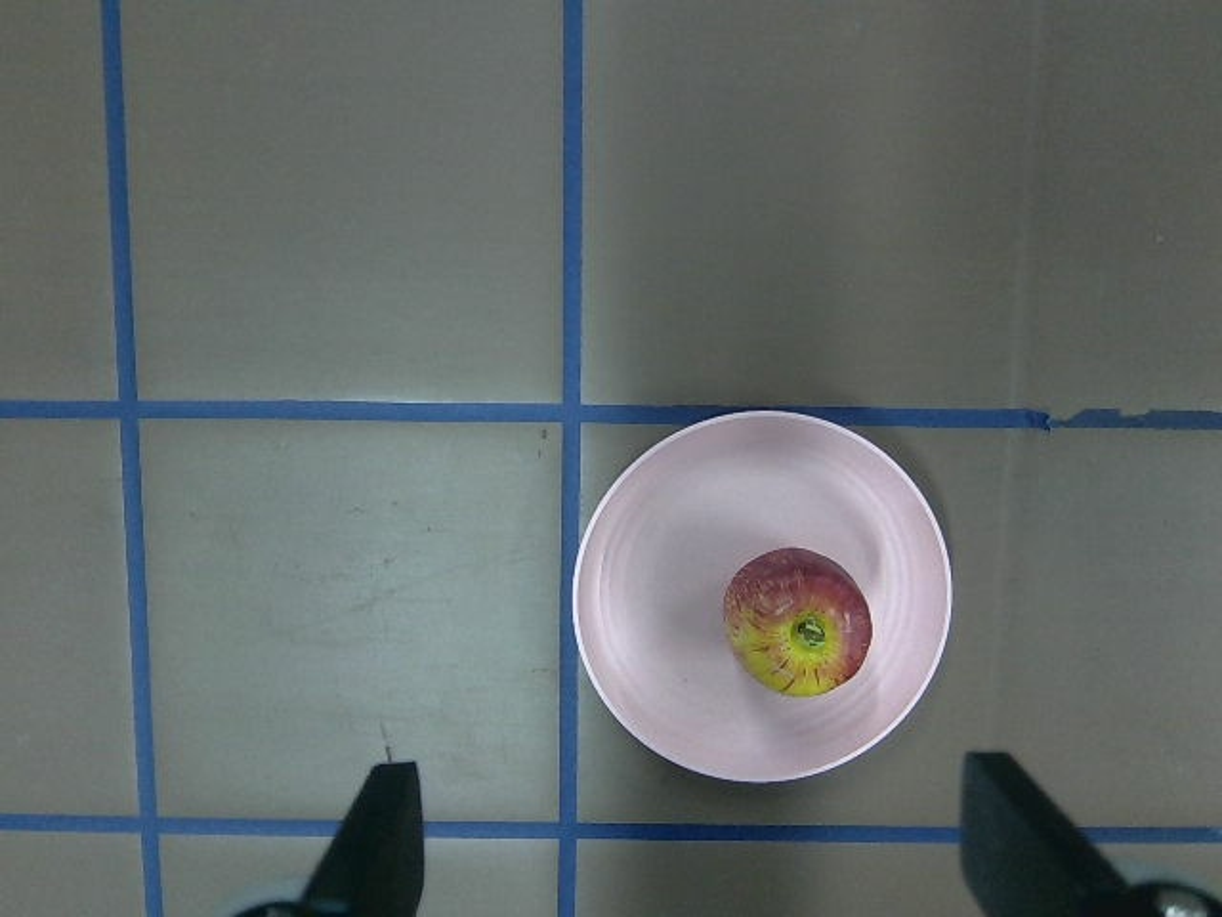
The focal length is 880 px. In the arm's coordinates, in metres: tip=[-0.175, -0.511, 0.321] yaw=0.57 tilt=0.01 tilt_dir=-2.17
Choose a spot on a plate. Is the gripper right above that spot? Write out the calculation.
Plate: at (650, 575)
Going straight down, the gripper lands at: (643, 504)
Error right in the picture ≈ 0.004 m
Error up in the picture ≈ -0.040 m
Picture right, in the arm's axes = (cos(yaw), sin(yaw)) = (cos(0.57), sin(0.57)) = (0.842, 0.540)
Picture up, in the arm's axes = (-sin(yaw), cos(yaw)) = (-0.540, 0.842)
Move = error right × picture right + error up × picture up = 0.004 × (0.842, 0.540) + (-0.040) × (-0.540, 0.842) = (0.025, -0.032) m
Target = tip + move = (-0.175, -0.511) + (0.025, -0.032) = (-0.150, -0.543) m
Length of the move = √(0.025² + (-0.032)²) = 0.041 m
Lined up (within 0.02 m)? 0.041 ≥ 0.02, so no
